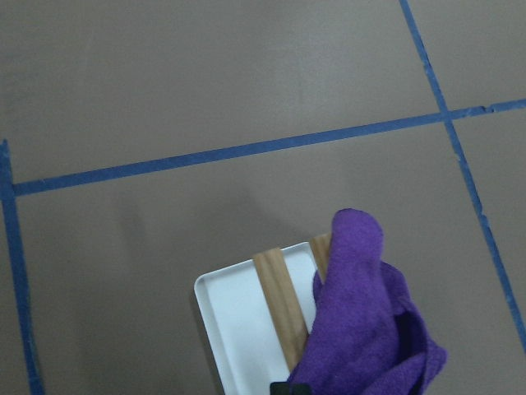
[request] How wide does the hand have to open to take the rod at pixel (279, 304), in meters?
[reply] 0.017 meters
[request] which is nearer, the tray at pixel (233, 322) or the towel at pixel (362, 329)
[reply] The towel
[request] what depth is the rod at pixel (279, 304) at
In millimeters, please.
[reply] 219 millimeters
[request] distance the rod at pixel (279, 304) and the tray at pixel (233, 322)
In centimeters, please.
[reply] 9.8 centimeters
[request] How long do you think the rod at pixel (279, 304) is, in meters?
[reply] 0.062 meters
